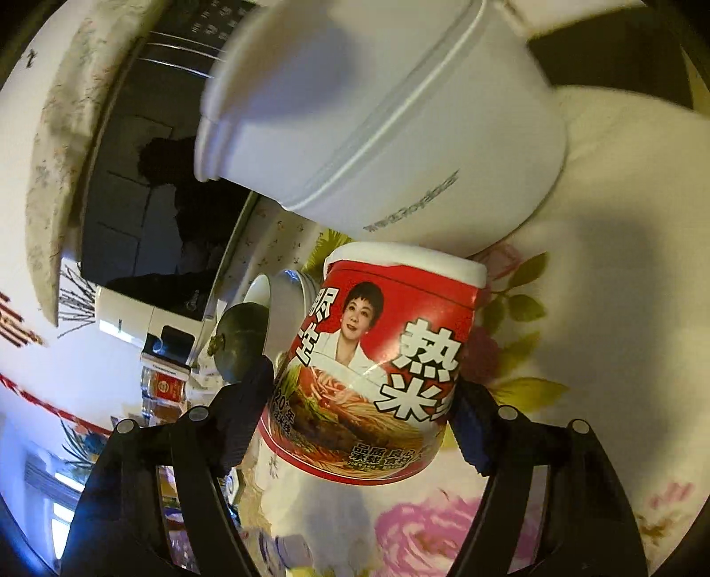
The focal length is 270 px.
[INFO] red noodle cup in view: true
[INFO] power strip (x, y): not in view
